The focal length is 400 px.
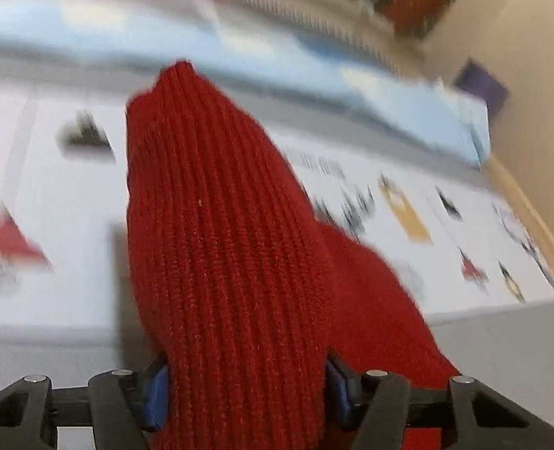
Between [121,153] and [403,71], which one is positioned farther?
[403,71]

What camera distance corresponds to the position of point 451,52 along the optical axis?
1.354m

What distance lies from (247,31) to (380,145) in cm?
34.9

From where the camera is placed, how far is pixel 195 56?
23.30 inches

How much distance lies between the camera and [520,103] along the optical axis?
127.8 cm

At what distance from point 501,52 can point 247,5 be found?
1.057 meters

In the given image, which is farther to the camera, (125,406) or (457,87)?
(457,87)

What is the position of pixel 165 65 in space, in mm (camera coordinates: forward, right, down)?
(556, -166, -246)

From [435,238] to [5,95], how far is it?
23.85 inches

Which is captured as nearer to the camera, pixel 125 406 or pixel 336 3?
pixel 125 406

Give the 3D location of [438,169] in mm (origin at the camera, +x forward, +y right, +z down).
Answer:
(813, 353, -125)

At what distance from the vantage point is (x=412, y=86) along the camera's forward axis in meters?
0.936

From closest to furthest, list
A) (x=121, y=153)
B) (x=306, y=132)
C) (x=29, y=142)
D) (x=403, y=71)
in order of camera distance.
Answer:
(x=29, y=142), (x=121, y=153), (x=306, y=132), (x=403, y=71)

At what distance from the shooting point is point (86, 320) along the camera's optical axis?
0.788 ft

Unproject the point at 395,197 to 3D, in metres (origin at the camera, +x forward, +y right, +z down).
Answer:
(0.597, 0.183, -0.045)

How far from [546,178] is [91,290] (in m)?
1.457

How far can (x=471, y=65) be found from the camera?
127.7 cm

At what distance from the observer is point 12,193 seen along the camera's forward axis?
0.278 m

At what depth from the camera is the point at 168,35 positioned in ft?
1.966

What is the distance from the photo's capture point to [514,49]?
1.285 m

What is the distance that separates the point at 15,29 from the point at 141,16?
9.31 inches

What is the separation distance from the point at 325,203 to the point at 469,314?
9.63 inches

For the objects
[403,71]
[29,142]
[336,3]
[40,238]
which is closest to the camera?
[40,238]
